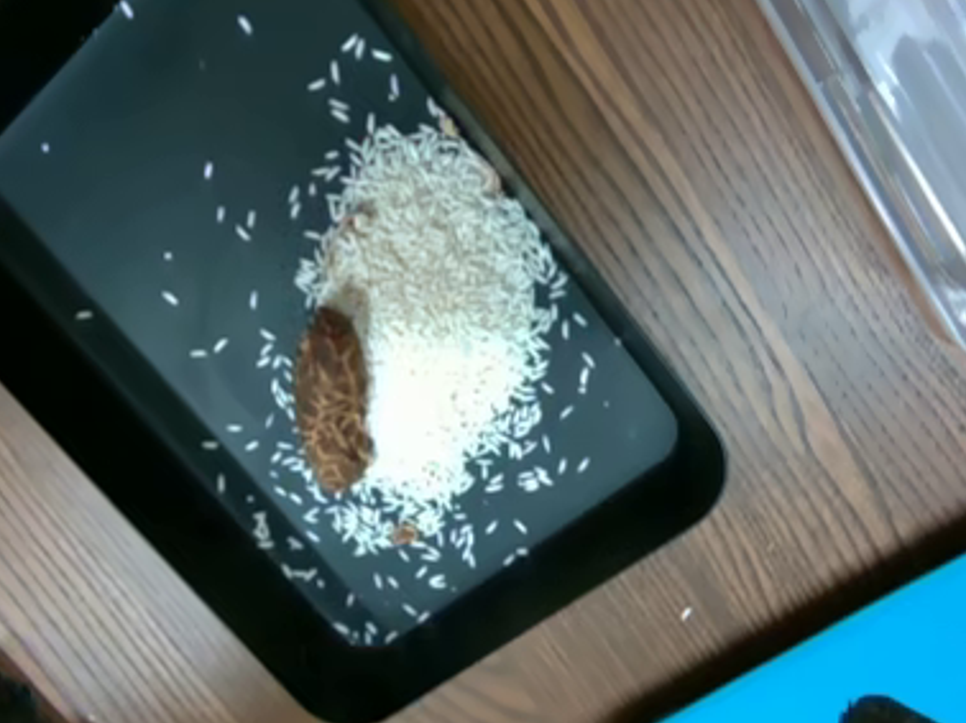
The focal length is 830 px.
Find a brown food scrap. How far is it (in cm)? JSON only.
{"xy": [333, 384], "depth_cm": 29.2}
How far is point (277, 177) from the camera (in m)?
0.291
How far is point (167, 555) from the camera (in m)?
0.319
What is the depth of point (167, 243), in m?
0.304
